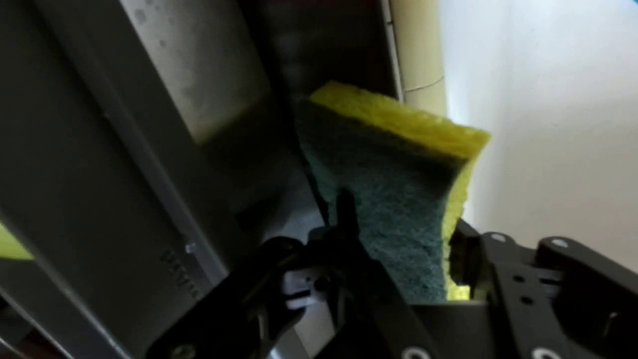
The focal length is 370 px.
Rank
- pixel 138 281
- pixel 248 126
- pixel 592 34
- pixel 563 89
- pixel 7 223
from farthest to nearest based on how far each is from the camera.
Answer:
pixel 563 89 → pixel 592 34 → pixel 248 126 → pixel 138 281 → pixel 7 223

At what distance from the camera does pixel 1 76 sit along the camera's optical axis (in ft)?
0.24

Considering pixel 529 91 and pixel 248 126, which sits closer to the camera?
pixel 248 126

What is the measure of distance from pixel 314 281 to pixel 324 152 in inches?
2.00

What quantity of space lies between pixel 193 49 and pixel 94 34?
0.03 metres

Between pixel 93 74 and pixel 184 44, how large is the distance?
31 millimetres

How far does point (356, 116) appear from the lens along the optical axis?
0.428 ft

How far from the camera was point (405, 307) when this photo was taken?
0.08 meters

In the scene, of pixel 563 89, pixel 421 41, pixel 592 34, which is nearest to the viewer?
pixel 421 41

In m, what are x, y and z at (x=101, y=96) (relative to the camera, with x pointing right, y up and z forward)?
(-0.055, 0.021, 0.091)

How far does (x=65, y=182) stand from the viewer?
0.08 m

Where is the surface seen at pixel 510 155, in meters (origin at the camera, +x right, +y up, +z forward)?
(0.186, 0.025, 0.360)

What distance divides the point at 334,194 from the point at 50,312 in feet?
0.35

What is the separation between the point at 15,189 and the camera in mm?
74

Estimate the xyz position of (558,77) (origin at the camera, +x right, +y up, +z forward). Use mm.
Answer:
(200, 88, 309)

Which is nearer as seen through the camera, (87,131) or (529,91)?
(87,131)

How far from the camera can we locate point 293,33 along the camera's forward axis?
14.5cm

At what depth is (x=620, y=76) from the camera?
295 millimetres

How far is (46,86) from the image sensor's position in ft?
0.27

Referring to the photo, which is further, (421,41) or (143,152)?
(421,41)

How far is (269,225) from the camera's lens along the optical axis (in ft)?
0.50

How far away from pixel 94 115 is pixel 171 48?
3.0 cm

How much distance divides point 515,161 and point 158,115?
0.35 m
